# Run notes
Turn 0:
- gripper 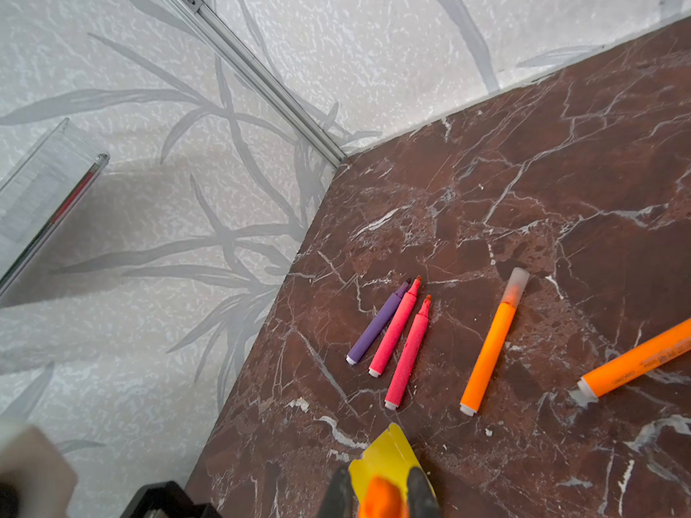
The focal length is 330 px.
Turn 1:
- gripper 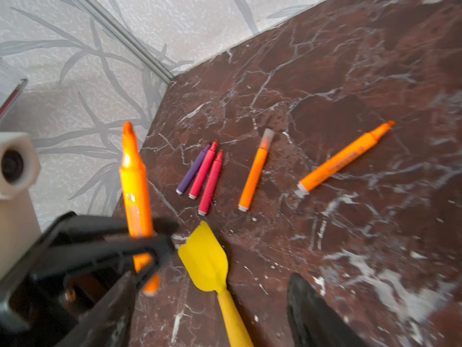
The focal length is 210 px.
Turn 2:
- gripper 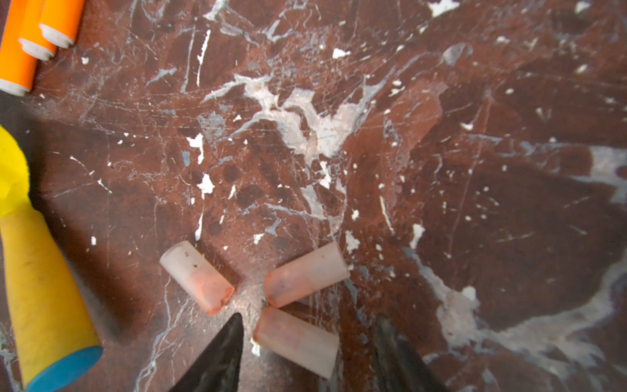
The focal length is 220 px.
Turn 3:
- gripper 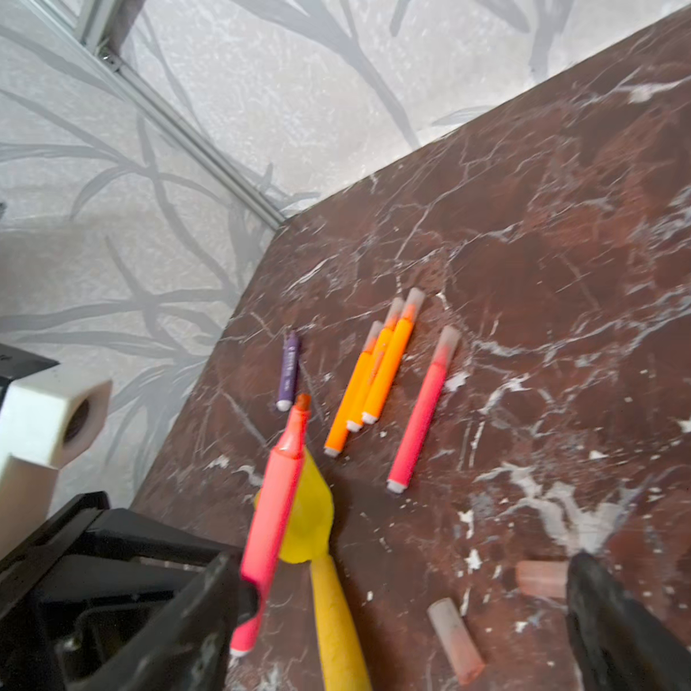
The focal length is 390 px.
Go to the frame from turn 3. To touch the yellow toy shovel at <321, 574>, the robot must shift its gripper 0.053 metres to the left, 0.178 metres down and 0.123 metres forward.
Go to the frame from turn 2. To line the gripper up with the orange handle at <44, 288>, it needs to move 0.130 metres to the left.
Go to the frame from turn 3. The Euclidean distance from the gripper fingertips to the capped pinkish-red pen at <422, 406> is 0.215 metres.
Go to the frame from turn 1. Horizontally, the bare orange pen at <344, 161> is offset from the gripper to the right.
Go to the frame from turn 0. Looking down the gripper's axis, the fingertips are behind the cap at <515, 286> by 0.213 metres.
